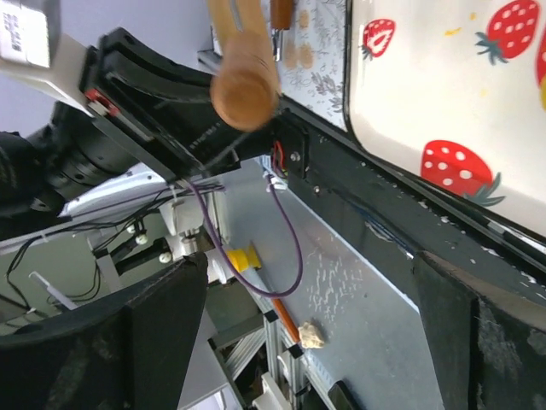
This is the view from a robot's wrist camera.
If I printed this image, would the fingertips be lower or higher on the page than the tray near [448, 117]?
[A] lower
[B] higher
[A] lower
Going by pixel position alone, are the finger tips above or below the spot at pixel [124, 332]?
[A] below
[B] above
[B] above
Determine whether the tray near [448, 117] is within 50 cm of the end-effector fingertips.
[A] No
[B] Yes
[B] Yes
